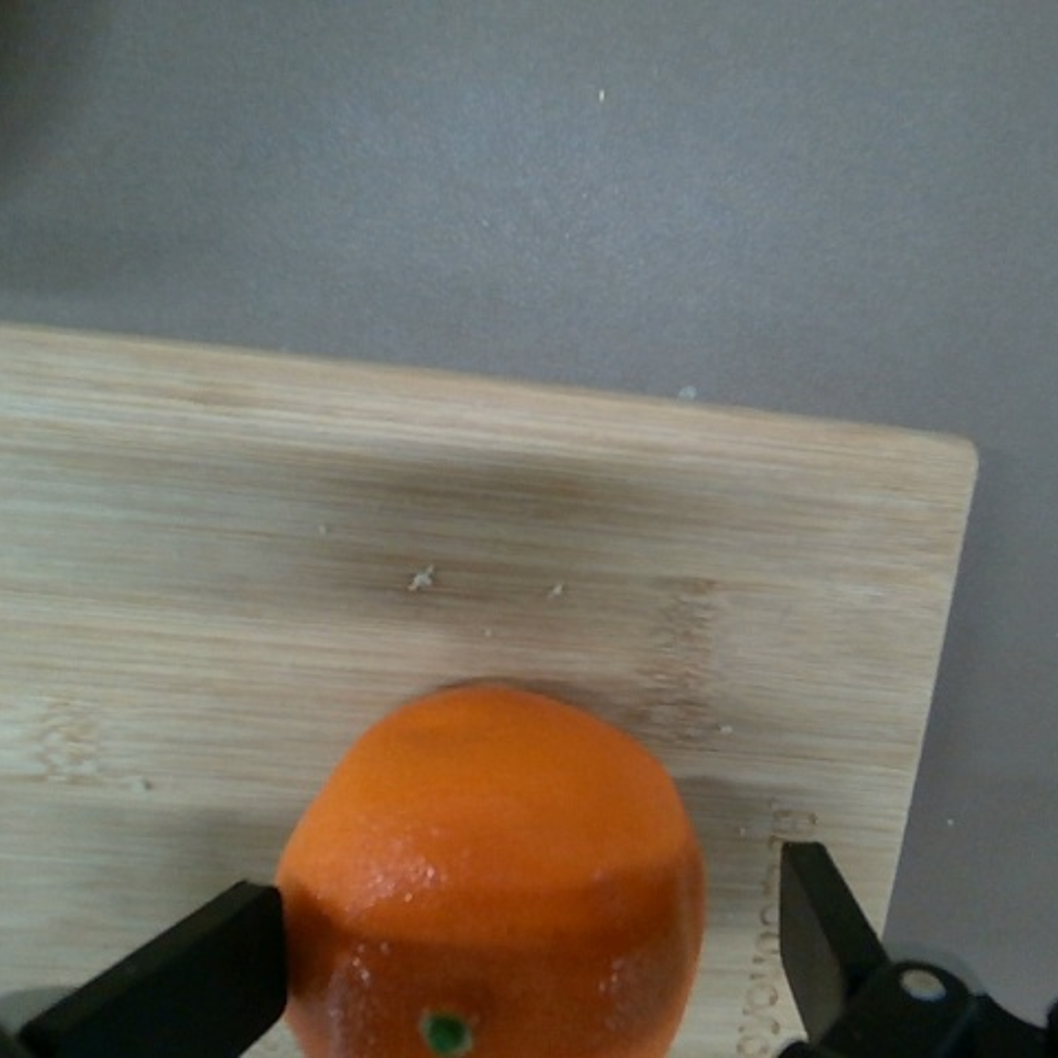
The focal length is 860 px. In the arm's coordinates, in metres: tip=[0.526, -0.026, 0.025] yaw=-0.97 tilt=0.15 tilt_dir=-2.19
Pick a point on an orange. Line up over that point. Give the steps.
Orange: pixel (492, 871)
Going straight down, the gripper lands at: (530, 861)
Error right in the image ≈ -0.005 m
Error up in the image ≈ 0.018 m
Image right, in the arm's axes = (cos(yaw), sin(yaw)) = (cos(-0.97), sin(-0.97)) = (0.565, -0.825)
Image up, in the arm's axes = (-sin(yaw), cos(yaw)) = (0.825, 0.565)
Move = error right · image right + error up · image up = -0.005 · (0.565, -0.825) + 0.018 · (0.825, 0.565) = (0.012, 0.014) m
New position = tip + move = (0.526, -0.026) + (0.012, 0.014) = (0.538, -0.012) m
Length of the move = √(0.012² + 0.014²) = 0.018 m
Lined up to begin with (within 0.02 m)? 0.018 < 0.02, so yes
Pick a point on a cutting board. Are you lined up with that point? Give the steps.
Cutting board: pixel (168, 563)
Going straight down, the gripper lands at: (530, 861)
Error right in the image ≈ -0.069 m
Error up in the image ≈ 0.056 m
Image right, in the arm's axes = (cos(yaw), sin(yaw)) = (cos(-0.97), sin(-0.97)) = (0.565, -0.825)
Image up, in the arm's axes = (-sin(yaw), cos(yaw)) = (0.825, 0.565)
Move = error right · image right + error up · image up = -0.069 · (0.565, -0.825) + 0.056 · (0.825, 0.565) = (0.007, 0.089) m
New position = tip + move = (0.526, -0.026) + (0.007, 0.089) = (0.533, 0.063) m
Length of the move = √(0.007² + 0.089²) = 0.089 m
Lined up (within 0.02 m)? 0.089 ≥ 0.02, so no
